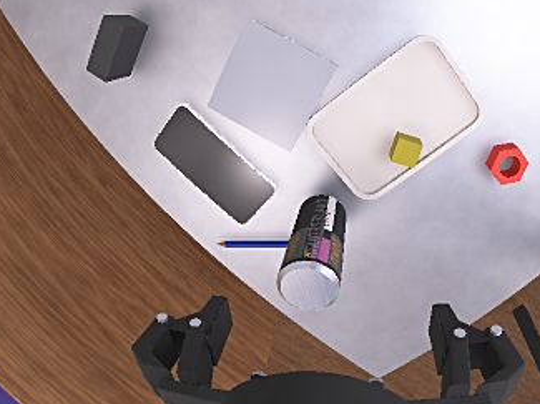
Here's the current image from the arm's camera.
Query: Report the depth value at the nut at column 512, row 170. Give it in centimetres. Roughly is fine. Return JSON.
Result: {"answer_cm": 34}
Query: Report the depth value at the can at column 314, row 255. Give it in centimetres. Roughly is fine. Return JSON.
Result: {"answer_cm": 31}
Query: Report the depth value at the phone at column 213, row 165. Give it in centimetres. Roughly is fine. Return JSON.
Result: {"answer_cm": 42}
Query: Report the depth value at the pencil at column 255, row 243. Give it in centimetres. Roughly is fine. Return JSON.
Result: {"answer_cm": 45}
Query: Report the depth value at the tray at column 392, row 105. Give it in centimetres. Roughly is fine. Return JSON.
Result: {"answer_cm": 35}
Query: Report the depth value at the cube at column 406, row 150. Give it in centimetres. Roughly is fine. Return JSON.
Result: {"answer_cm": 34}
